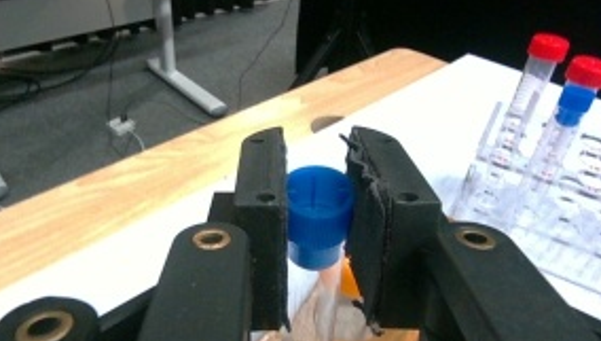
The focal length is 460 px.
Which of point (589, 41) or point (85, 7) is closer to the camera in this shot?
point (589, 41)

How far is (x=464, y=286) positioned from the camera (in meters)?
0.06

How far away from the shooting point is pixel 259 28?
2.33 m

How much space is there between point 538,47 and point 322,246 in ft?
0.85

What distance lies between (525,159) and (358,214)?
0.23 m

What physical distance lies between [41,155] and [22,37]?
0.41 meters

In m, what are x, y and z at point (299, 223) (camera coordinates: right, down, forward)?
(0.000, 0.010, 0.089)

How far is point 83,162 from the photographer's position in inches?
53.05

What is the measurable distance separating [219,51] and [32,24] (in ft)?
2.71

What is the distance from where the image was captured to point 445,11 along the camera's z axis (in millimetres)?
1228

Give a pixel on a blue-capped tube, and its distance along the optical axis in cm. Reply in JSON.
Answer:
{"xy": [578, 98], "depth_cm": 25.5}

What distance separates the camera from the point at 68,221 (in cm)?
33.1

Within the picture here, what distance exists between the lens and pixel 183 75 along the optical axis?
1737 mm

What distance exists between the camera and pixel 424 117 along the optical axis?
461 mm

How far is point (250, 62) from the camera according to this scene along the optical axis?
2000mm

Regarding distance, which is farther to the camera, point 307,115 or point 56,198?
point 307,115

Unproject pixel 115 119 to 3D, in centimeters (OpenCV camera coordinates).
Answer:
(-62.8, -17.2, 150.9)

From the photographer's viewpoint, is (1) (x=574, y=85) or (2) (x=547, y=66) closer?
(1) (x=574, y=85)
